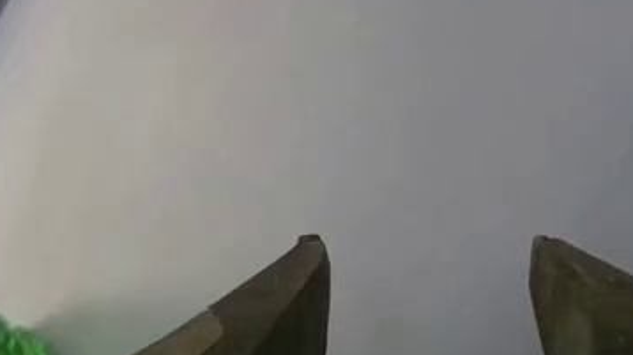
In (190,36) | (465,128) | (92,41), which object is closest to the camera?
(465,128)

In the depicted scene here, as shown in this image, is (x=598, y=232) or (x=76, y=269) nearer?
(x=598, y=232)

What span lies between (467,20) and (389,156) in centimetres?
4.5

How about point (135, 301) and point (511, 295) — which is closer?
point (511, 295)

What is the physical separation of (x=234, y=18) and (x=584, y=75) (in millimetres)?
133

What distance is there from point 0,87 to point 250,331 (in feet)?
0.943

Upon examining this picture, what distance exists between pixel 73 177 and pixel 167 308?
0.279ft

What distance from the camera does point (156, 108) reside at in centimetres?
22.8

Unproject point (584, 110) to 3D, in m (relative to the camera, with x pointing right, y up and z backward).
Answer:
(0.065, 0.016, -0.132)

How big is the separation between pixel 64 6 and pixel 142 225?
0.147 m

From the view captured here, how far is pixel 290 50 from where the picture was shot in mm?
196

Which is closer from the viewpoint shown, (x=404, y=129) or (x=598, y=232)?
(x=598, y=232)

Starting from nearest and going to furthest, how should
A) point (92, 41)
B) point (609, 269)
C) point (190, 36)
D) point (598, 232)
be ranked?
1. point (609, 269)
2. point (598, 232)
3. point (190, 36)
4. point (92, 41)

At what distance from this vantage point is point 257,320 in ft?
0.241

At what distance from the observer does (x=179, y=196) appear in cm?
20.5

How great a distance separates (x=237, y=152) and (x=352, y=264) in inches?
2.43

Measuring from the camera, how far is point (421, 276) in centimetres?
14.4

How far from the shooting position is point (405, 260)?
0.148 m

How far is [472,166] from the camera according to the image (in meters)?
0.144

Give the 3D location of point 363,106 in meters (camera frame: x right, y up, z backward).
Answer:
(0.014, 0.021, -0.171)

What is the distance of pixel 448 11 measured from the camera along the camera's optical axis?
0.536ft

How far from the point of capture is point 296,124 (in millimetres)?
184

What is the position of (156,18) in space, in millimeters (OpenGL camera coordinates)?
(-67, 67, -248)
